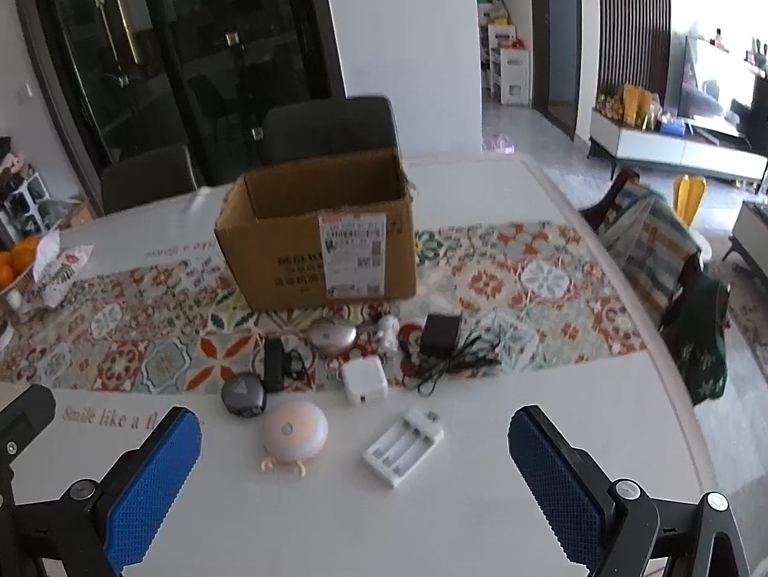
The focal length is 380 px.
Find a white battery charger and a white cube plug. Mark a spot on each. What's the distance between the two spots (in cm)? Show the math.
White battery charger: at (404, 448), depth ≈ 35.8 cm
White cube plug: at (364, 381), depth ≈ 39.4 cm
Difference in the image plane ≈ 7.5 cm
Depth difference = 39.4 − 35.8 = 3.6 cm
Straight-line distance = √(difference in the image plane² + depth difference²) = √(7.5² + 3.6²) = 8.3 cm
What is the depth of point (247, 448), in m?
0.384
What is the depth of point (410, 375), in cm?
42.2
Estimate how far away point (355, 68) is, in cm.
136.6
